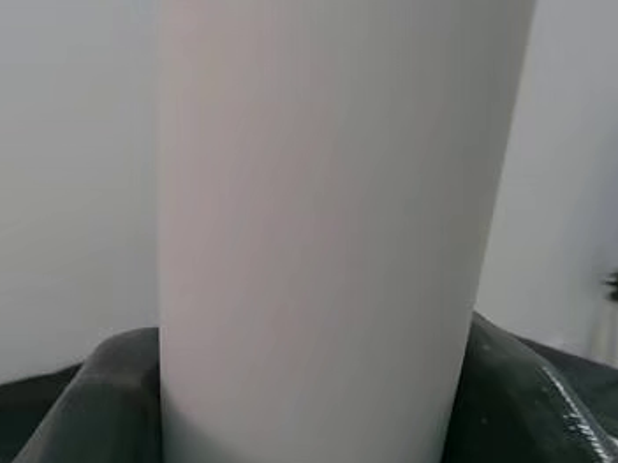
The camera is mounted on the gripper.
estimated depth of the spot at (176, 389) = 6.9 cm.
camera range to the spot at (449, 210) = 6.5 cm.
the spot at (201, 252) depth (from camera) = 6.5 cm.
